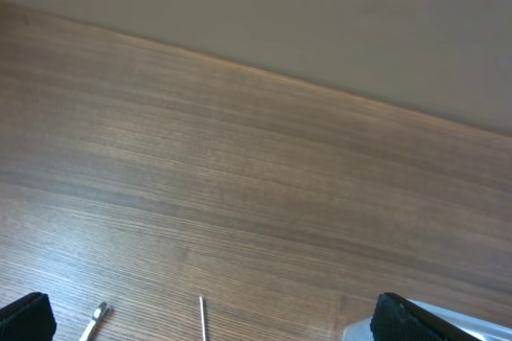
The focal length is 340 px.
Input: How much higher or lower than the tool line is the silver shaft at (102, 310), as seen by the wrist camera (centimeters)? Round it.
Output: 17 cm down
Input: how far forward along the gripper's axis is the thin silver rod at (200, 296) relative to the finger tips
Use centimeters. Round it.
Output: 18 cm
Input: I need to center on the silver shaft at (102, 310). Shift left or right?
Output: left
Input: left shift needed to align gripper with the thin silver rod at (200, 296)?
Output: yes
